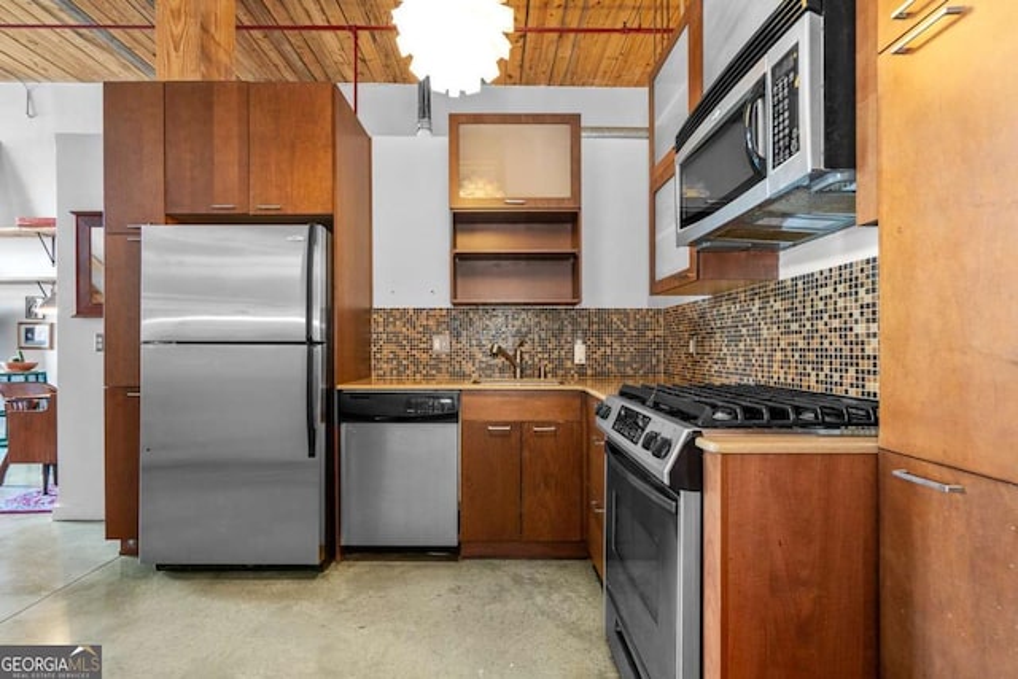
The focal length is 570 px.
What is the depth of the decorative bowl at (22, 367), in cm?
559.8
